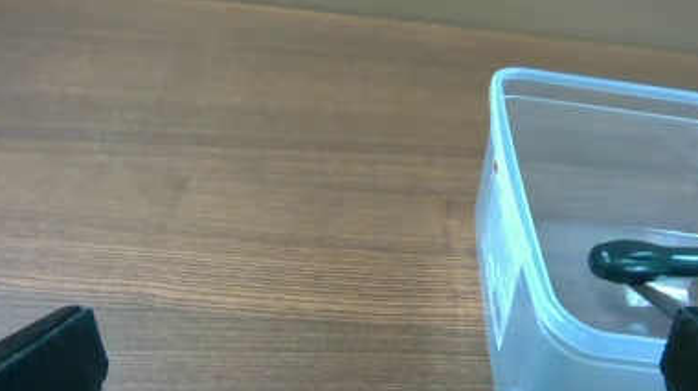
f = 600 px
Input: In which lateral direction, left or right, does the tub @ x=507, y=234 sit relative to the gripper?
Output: right
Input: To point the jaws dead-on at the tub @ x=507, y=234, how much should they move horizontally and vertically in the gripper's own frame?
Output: 50 mm right / 79 mm down
